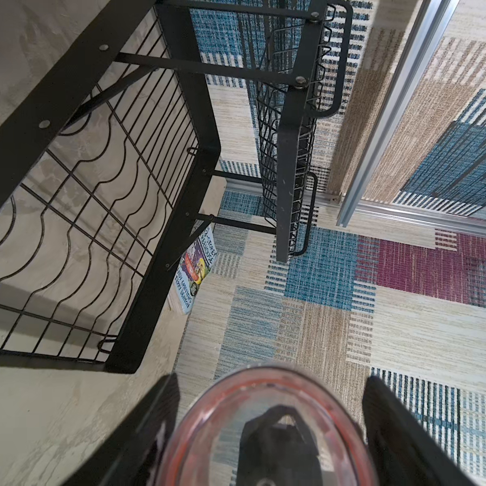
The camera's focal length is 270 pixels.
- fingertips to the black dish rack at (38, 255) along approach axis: 178 mm.
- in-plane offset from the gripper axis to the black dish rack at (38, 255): Left: 239 mm, down: 55 mm.
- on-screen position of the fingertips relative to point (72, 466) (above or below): Above.
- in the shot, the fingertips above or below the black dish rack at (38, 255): Below.
